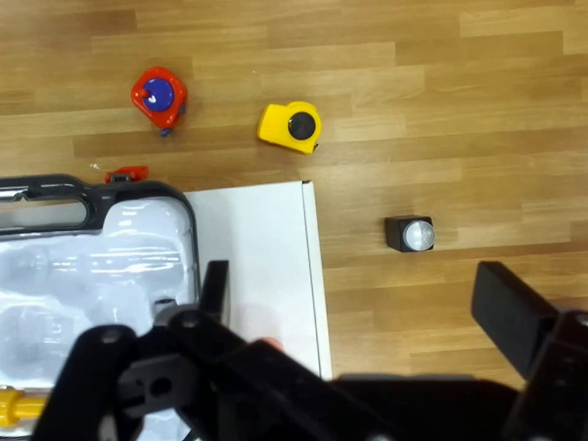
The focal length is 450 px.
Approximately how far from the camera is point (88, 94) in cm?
49.3

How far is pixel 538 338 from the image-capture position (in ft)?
0.420

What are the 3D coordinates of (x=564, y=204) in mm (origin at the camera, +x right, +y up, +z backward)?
(308, 19, -531)

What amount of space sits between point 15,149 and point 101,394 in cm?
50.5

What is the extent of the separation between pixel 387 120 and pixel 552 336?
430 mm

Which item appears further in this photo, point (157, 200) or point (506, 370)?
point (506, 370)

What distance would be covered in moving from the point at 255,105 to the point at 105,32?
0.184 metres

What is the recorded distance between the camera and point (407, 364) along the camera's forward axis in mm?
537

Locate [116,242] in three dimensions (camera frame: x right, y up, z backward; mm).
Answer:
(-152, -19, -378)

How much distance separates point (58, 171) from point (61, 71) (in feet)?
0.365

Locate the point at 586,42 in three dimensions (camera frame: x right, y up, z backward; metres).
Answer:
(0.324, 0.198, -0.519)

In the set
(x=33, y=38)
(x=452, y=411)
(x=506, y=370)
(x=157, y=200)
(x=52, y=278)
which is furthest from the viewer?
(x=506, y=370)

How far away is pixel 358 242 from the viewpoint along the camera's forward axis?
0.521 m

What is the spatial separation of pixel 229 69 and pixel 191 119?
0.230 ft

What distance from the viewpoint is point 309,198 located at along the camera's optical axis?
40.9 centimetres

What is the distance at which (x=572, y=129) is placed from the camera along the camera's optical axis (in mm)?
525

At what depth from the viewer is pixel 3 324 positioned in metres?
0.361

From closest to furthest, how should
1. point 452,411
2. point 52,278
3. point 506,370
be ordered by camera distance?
point 452,411
point 52,278
point 506,370

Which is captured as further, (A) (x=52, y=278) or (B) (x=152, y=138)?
(B) (x=152, y=138)

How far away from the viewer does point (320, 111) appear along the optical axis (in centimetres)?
50.8

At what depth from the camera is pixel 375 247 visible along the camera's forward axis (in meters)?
0.523

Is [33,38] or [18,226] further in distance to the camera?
[33,38]

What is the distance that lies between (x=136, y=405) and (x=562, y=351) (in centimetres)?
9.9
